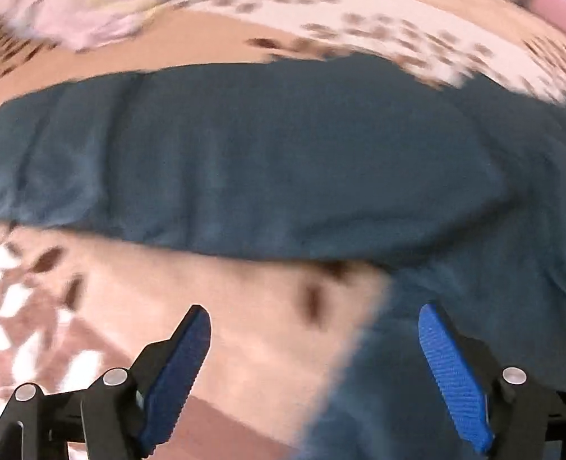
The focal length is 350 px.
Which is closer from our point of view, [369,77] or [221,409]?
[221,409]

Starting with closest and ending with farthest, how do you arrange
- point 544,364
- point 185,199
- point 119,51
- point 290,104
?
1. point 544,364
2. point 185,199
3. point 290,104
4. point 119,51

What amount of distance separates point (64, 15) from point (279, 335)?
41.9 cm

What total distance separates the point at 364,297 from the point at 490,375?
118 mm

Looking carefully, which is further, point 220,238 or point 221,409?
point 220,238

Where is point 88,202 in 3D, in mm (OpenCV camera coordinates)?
(-119, -16, 186)

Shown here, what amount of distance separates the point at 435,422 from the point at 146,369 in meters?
0.12

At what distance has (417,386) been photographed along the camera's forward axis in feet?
0.43

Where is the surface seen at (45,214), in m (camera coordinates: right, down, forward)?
(-0.157, -0.009, 0.187)

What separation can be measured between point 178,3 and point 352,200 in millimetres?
377

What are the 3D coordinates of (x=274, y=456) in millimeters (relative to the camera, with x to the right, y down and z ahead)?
(-7, 111, 142)

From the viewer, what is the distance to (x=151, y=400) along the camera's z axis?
6.7cm

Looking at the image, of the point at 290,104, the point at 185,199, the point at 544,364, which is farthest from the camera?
the point at 290,104

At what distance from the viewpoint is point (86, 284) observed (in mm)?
180

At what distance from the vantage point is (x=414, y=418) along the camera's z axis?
12.3cm

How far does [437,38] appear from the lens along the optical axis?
348 mm

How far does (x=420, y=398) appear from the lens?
0.421 feet

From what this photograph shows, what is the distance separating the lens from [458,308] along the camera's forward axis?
6.14 inches

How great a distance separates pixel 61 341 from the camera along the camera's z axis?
16.2 centimetres

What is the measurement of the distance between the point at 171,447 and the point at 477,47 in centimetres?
51.7

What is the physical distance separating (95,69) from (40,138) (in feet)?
0.39

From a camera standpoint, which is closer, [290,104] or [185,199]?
[185,199]

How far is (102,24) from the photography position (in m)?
0.30
